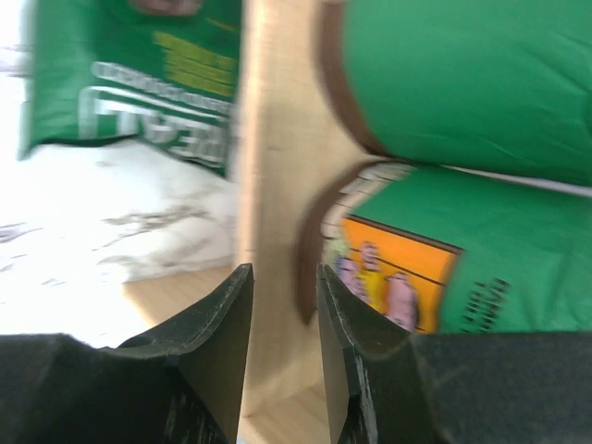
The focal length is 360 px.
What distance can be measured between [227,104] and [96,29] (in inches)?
4.82

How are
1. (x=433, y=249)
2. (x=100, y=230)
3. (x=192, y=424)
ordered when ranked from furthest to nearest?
1. (x=100, y=230)
2. (x=433, y=249)
3. (x=192, y=424)

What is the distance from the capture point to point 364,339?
0.244 ft

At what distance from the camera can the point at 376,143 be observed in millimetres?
181

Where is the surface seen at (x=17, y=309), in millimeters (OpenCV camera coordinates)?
(-229, 69, 292)

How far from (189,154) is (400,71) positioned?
22.6 cm

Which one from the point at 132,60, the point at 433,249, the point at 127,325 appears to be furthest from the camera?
the point at 127,325

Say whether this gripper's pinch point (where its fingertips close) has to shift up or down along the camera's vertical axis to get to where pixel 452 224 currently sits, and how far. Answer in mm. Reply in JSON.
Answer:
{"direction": "up", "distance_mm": 19}

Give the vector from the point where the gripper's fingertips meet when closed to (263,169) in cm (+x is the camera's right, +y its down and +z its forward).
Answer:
(-1.0, -4.4, 1.5)

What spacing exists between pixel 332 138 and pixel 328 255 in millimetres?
62

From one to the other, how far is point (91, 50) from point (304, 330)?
228 millimetres

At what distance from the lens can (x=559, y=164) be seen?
0.120 meters

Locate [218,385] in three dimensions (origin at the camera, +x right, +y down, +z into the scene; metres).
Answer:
(-0.019, 0.038, 0.085)

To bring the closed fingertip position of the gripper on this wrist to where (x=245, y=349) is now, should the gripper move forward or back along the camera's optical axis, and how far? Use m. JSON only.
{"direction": "back", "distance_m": 0.024}

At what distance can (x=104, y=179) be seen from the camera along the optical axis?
31.4cm

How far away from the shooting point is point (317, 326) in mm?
207

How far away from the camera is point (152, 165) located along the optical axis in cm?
33.8

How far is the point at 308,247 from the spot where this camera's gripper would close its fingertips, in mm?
32

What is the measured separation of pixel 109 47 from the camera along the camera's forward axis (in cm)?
24.7

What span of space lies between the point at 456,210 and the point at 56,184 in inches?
11.82

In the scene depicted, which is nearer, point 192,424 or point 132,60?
point 192,424

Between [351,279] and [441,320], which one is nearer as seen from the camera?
[441,320]

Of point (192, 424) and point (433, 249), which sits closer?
point (192, 424)

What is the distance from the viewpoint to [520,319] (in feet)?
0.360

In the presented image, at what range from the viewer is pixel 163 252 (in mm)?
364

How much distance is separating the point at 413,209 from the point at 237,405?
0.097 meters

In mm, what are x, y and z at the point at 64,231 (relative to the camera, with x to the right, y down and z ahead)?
(-197, 7, 302)
